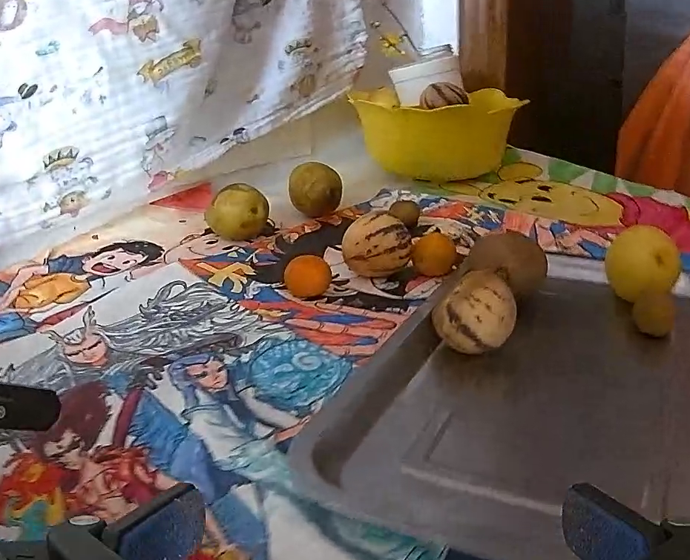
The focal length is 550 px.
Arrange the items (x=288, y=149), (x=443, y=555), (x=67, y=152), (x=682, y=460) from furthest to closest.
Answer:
(x=288, y=149) > (x=67, y=152) > (x=682, y=460) > (x=443, y=555)

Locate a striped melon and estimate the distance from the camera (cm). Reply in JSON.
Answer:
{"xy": [378, 242], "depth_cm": 39.7}

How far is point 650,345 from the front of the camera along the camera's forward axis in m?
0.305

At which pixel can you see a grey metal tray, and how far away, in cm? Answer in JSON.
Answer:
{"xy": [564, 429], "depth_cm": 24.8}

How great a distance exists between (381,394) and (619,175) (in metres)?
0.760

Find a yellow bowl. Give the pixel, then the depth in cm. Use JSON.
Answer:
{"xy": [436, 133], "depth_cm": 58.4}

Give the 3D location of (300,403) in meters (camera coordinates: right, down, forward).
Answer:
(-0.023, 0.064, 0.286)

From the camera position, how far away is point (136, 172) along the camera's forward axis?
0.511 metres

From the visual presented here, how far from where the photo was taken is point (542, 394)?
0.274 meters

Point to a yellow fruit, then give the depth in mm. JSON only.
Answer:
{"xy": [642, 264], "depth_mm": 324}

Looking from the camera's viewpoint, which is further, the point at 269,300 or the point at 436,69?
the point at 436,69

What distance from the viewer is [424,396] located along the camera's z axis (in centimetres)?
28.1

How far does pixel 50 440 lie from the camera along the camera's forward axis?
0.241 metres

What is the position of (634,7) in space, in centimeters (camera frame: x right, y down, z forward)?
(44.4, -45.1, 71.9)

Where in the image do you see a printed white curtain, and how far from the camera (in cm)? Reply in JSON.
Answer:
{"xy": [43, 30], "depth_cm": 39.5}

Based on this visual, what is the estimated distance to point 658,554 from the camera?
67 mm

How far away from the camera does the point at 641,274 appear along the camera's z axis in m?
0.325

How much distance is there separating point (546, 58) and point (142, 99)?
0.611m

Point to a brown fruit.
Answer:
[506,264]

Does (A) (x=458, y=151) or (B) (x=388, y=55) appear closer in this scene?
(A) (x=458, y=151)

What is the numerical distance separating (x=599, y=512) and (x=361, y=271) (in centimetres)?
32.1

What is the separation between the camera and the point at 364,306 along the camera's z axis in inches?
15.02

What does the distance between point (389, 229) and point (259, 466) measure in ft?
0.688
